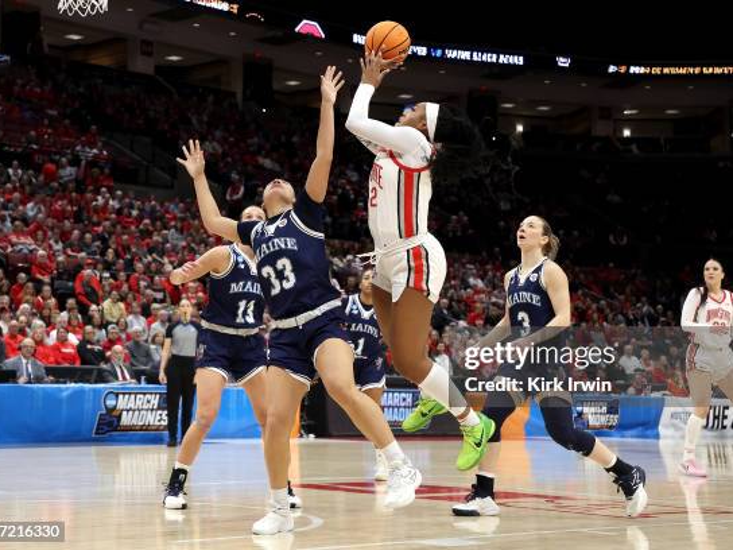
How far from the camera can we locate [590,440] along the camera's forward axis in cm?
848

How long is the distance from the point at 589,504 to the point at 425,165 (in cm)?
368

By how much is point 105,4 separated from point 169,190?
543 centimetres

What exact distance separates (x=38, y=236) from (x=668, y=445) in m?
13.3

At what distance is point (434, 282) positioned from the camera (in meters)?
7.35

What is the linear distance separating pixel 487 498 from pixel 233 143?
27859 millimetres

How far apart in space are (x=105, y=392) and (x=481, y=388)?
745cm

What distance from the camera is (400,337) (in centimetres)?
737

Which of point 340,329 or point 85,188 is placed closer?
point 340,329

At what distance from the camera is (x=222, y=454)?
15.4m

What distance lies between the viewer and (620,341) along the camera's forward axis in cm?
2919

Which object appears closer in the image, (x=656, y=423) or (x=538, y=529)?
(x=538, y=529)

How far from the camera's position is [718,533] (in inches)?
295

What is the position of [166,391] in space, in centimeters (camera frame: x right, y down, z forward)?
(-317, 184, 1791)

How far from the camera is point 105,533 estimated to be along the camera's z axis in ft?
23.4

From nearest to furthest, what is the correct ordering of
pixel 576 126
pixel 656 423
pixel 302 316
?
pixel 302 316 < pixel 656 423 < pixel 576 126

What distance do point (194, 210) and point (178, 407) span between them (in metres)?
13.3

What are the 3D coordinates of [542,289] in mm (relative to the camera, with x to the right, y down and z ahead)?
(1378, 111, 8850)

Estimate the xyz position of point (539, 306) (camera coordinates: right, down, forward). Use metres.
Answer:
(1.36, 0.25, 8.86)

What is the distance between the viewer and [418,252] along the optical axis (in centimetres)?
735

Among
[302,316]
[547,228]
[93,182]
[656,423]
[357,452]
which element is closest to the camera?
[302,316]

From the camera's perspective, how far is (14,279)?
72.6 ft

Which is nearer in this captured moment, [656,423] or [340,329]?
[340,329]
